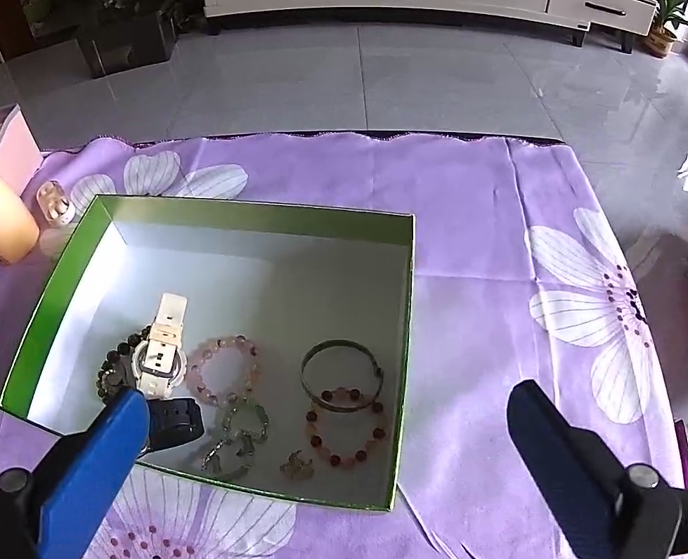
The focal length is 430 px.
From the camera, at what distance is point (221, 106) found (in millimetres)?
1284

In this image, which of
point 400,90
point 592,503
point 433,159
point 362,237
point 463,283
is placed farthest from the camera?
point 400,90

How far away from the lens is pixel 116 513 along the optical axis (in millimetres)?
258

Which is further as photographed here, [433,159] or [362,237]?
[433,159]

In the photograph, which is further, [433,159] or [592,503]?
[433,159]

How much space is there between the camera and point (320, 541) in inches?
10.10

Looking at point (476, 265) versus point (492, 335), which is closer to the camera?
point (492, 335)

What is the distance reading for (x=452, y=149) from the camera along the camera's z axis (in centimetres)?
47.1

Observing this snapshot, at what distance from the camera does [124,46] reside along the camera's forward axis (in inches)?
54.57

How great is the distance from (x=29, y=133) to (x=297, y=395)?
0.49m

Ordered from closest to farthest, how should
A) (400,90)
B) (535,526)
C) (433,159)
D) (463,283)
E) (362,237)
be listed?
1. (535,526)
2. (362,237)
3. (463,283)
4. (433,159)
5. (400,90)

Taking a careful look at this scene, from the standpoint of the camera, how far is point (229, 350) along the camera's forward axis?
334 millimetres

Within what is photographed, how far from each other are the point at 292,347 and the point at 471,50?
1614 millimetres

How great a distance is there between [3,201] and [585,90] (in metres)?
1.80

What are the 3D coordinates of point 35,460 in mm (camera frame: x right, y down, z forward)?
(-258, 156, 273)

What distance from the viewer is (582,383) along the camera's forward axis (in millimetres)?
314

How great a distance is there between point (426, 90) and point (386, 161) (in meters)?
1.02

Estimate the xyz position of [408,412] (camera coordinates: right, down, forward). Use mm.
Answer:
(48, 99, 308)

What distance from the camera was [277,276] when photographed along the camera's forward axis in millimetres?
373

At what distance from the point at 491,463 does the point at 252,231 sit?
26.3cm

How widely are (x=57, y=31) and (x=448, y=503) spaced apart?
2883mm

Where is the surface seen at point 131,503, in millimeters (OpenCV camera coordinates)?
(-157, 170, 264)

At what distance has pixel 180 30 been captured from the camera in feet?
5.19
